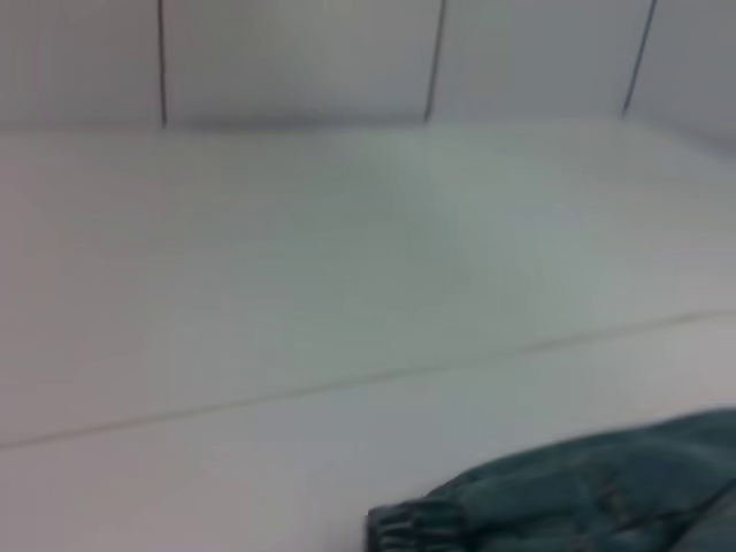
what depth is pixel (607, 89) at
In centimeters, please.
121.0 centimetres
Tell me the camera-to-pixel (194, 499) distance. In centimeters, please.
34.7 centimetres
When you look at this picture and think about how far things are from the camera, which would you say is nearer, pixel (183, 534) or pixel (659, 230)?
pixel (183, 534)
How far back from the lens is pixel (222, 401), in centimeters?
41.8 centimetres
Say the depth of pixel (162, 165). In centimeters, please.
79.8 centimetres
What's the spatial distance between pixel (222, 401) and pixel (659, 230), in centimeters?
53.8 centimetres
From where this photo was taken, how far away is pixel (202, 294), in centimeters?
53.4 centimetres
